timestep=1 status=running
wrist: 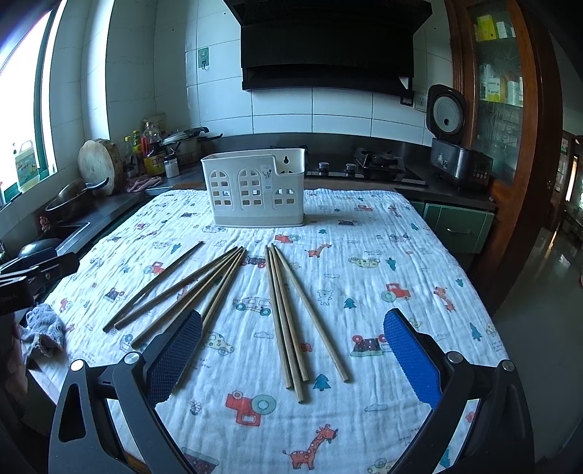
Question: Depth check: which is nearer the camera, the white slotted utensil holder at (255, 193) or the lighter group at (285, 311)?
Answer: The nearer one is the lighter group.

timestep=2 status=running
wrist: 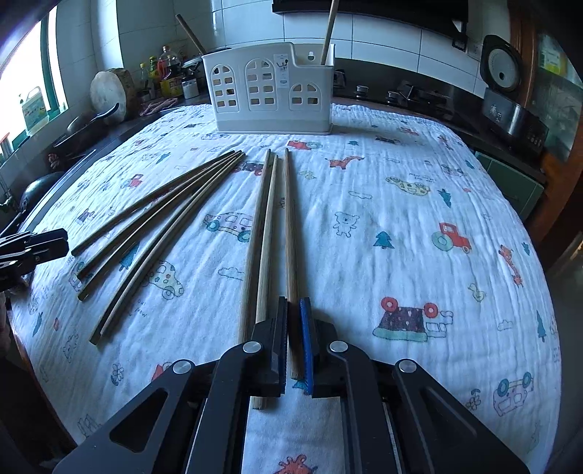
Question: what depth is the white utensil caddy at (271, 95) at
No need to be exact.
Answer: I'd say 26 centimeters.

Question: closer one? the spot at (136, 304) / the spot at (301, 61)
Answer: It looks like the spot at (136, 304) is nearer.

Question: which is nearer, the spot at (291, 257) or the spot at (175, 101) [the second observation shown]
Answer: It looks like the spot at (291, 257) is nearer.

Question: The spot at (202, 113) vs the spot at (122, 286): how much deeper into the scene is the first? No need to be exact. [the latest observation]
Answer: Looks like 30 centimeters.

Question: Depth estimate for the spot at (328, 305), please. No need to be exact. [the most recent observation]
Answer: The camera is 13 centimeters from the spot at (328, 305).

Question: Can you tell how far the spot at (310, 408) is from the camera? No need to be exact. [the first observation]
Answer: The depth is 16 centimeters.

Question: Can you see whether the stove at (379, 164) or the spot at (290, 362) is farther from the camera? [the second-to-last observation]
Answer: The farther one is the stove at (379, 164).

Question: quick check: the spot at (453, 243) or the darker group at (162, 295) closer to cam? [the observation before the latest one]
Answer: The darker group at (162, 295) is closer to the camera.

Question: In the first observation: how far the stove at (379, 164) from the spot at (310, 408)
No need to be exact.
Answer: I get 96 centimeters.

